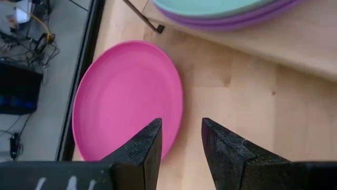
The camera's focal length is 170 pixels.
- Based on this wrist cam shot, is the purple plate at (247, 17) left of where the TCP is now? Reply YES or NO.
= NO.
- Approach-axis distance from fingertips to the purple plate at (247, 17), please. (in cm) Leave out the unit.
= 5.1
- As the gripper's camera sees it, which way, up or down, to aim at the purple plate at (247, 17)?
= up
